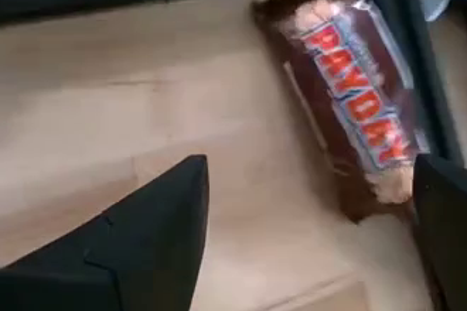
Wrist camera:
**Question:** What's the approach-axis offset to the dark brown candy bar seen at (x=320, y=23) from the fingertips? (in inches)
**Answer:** approx. 2.8 inches

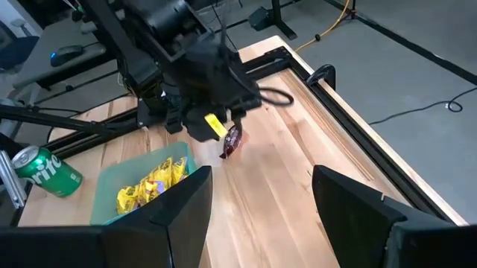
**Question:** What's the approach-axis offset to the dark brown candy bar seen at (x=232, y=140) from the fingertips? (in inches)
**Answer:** approx. 14.8 inches

